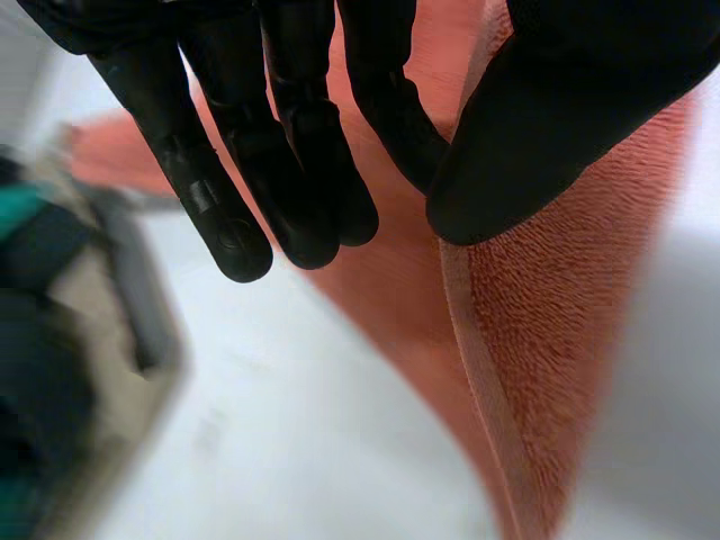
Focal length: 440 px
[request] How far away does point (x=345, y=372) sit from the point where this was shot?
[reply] 22.3 cm
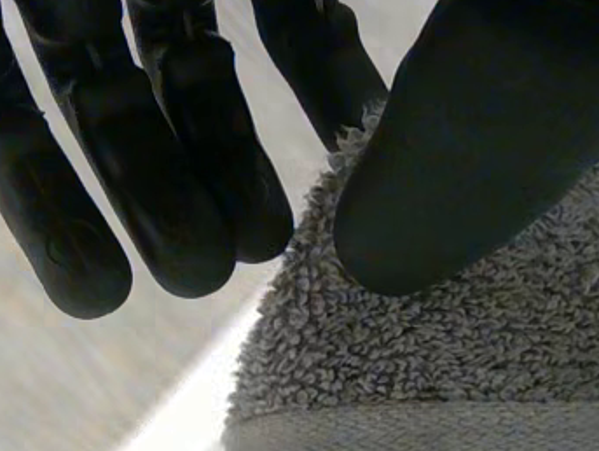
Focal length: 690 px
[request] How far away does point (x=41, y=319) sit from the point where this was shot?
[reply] 55.0 cm
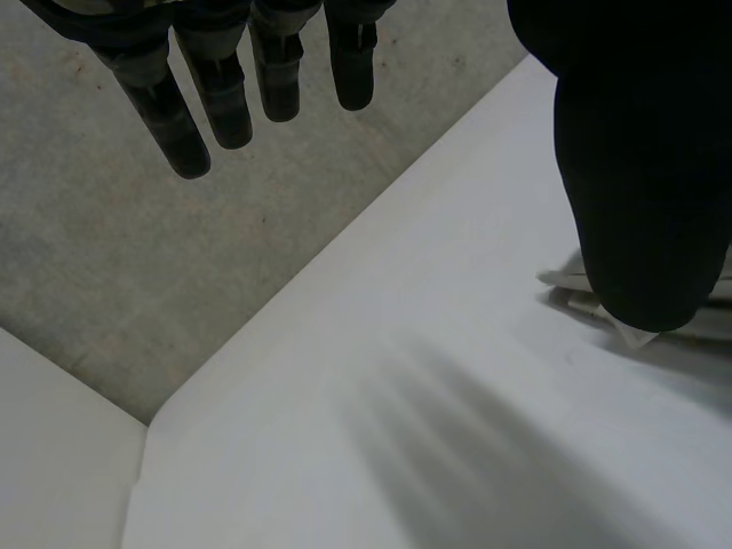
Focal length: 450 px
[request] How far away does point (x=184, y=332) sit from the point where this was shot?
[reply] 70.0 cm
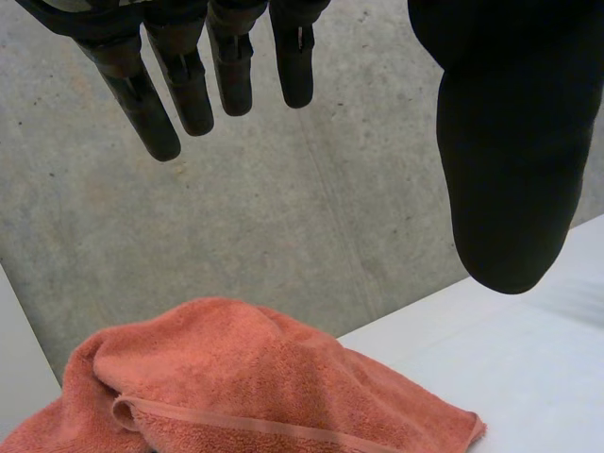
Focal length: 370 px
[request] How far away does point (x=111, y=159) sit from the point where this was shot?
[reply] 63.2 cm
